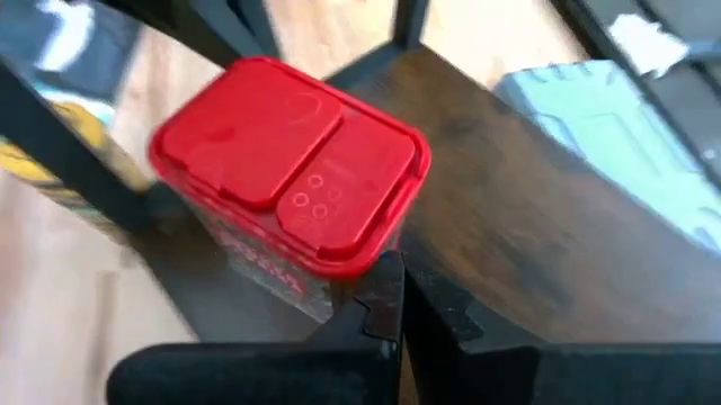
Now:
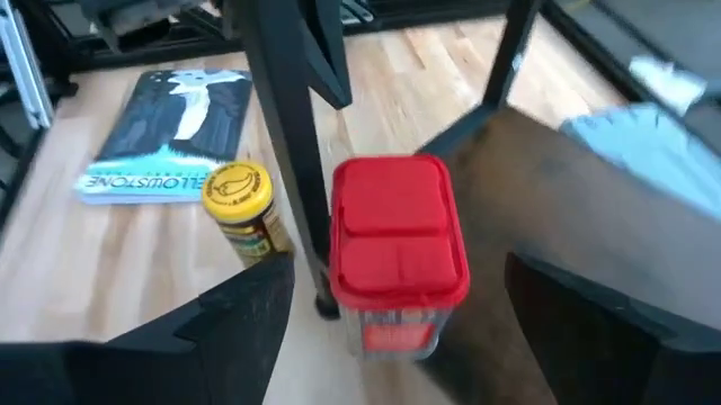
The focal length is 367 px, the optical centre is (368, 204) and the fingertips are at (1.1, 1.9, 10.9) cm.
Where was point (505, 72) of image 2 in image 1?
[411, 0]
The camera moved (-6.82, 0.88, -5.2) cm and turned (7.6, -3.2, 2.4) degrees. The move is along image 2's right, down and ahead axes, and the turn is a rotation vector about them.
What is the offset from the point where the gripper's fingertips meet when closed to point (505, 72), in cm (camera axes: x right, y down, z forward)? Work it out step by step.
In image 1: (411, 0)
Lens distortion: small
With the camera's turn undone = (411, 0) rotated by (-7.6, 3.2, -2.4) degrees = (421, 57)
Shift in x = 421 - 505 = -84 px
Pixels from centre = 421 - 368 = 53 px
Depth = (focal length · move right - pixels from centre · move ahead) / shift = (367 · (-6.82) - 53 · (-5.2)) / (-84) = (-2502.94 - (-275.6)) / (-84) = -2227.34 / (-84) = 26.5 cm
Right of the camera = (x - centre x) · depth / focal length = (505 - 368) · 26.5 / 367 = 9.9 cm
Down from the camera = (y - centre y) · depth / focal length = (72 - 204) · 26.5 / 367 = -9.5 cm
From the fingertips = (right, down, depth) - fingertips = (9.9, -9.5, 26.5) - (1.1, 1.9, 10.9) = (8.8, -11.4, 15.6) cm
If I closed now, would that point be between the fingertips? no
